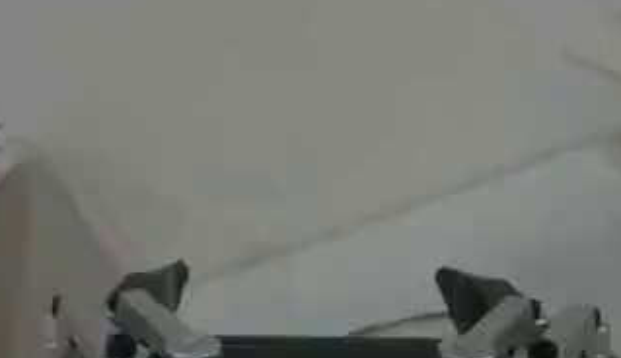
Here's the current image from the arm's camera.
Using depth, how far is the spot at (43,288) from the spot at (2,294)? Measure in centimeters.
4.3
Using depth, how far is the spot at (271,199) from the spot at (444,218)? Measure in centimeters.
17.1
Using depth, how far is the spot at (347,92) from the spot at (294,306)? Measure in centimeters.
20.5
